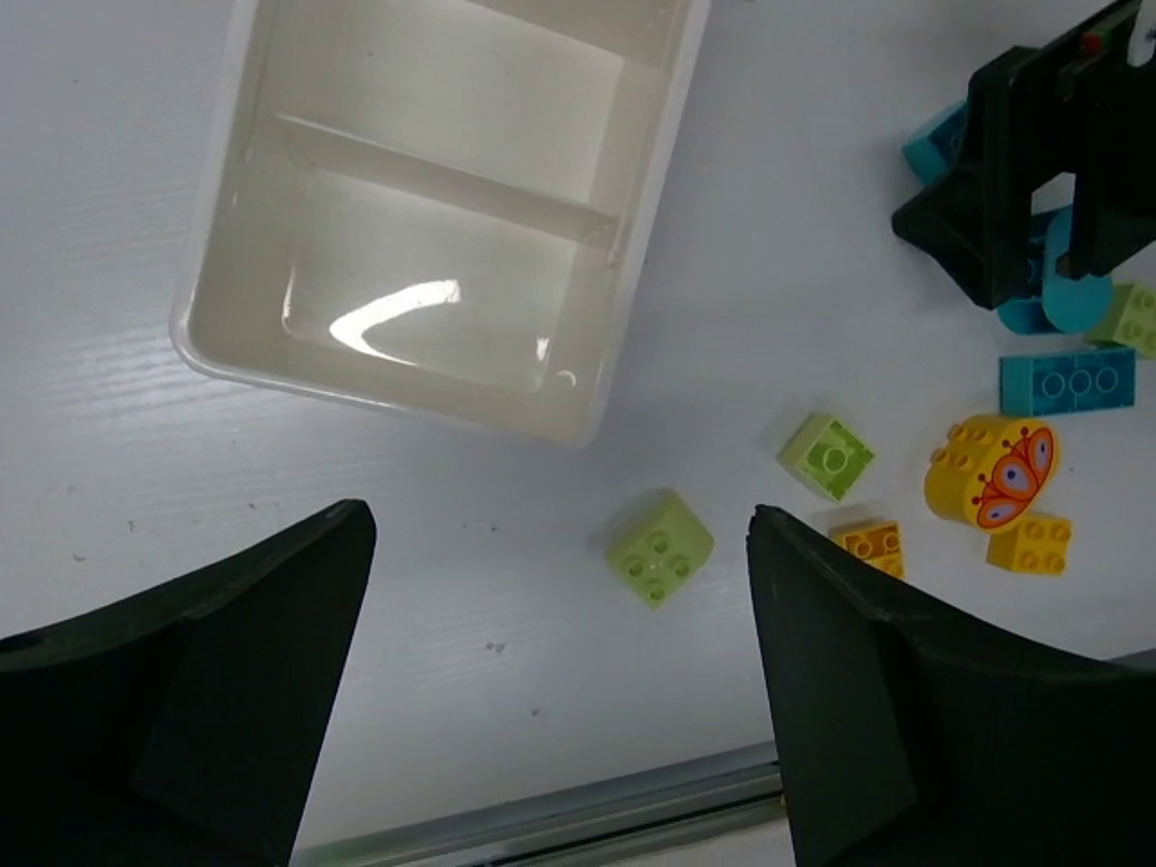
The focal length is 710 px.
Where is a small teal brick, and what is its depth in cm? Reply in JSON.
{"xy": [1086, 380], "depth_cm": 36.3}
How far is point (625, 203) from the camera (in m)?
0.263
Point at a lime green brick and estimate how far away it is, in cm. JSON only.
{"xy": [669, 546], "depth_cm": 33.5}
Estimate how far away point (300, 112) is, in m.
0.275
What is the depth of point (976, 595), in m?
0.391
